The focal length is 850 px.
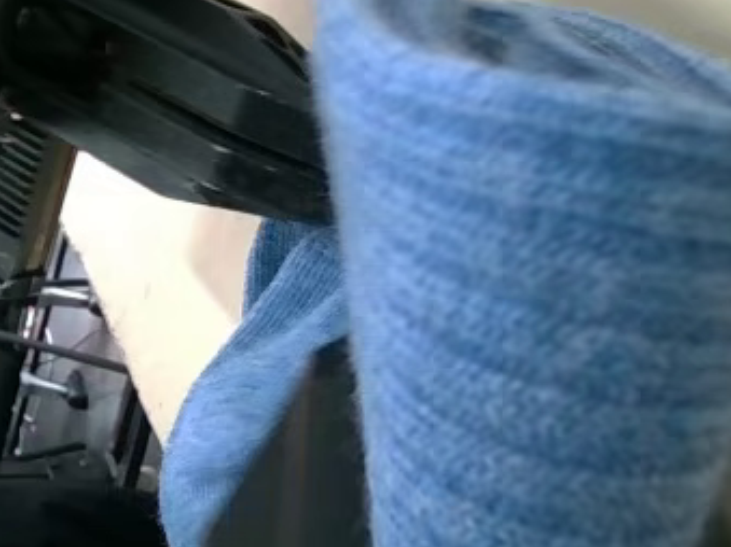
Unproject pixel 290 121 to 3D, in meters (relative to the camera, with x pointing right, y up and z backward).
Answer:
(-0.010, 0.021, -0.118)

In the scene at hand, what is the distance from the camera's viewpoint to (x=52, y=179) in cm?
15.2

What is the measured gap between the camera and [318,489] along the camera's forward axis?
2.60 inches

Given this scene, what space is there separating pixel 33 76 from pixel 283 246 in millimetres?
47

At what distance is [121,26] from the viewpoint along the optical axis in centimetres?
12.3

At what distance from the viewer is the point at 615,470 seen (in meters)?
0.052

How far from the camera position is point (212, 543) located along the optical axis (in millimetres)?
64

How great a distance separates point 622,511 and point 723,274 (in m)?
0.016

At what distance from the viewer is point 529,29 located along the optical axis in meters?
0.083

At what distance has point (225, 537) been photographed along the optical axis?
6.4 cm

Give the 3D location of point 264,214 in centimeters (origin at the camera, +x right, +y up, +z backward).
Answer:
(-1.5, 0.9, -12.6)

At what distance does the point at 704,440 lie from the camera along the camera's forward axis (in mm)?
54

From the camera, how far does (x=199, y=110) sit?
0.397 ft

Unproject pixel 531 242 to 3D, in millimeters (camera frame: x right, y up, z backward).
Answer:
(10, 2, -51)

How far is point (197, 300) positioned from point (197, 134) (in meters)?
0.093

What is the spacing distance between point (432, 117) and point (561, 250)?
0.038ft

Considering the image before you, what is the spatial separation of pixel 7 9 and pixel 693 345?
11.3 centimetres
